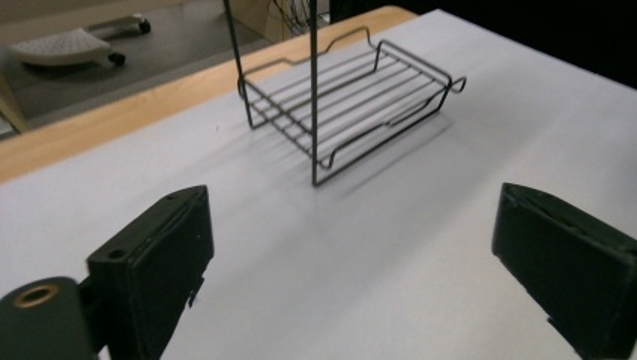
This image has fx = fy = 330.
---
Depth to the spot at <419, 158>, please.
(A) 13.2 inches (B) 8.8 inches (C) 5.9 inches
(A) 13.2 inches

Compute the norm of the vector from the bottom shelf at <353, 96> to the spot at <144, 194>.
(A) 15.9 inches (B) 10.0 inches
(B) 10.0 inches

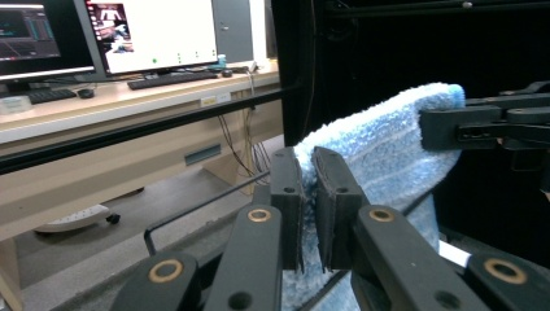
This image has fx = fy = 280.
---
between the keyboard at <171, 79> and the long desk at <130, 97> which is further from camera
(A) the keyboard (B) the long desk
(A) the keyboard

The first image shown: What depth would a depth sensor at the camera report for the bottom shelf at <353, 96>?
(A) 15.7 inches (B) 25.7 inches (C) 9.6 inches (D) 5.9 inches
(A) 15.7 inches

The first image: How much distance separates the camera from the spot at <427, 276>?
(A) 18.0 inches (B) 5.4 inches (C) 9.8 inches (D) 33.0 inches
(C) 9.8 inches

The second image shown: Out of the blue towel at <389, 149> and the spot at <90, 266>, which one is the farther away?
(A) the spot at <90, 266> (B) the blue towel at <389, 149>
(A) the spot at <90, 266>

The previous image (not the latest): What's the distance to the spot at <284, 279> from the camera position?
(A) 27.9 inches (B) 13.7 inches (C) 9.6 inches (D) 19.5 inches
(C) 9.6 inches

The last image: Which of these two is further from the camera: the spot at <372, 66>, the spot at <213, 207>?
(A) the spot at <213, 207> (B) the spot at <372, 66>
(A) the spot at <213, 207>

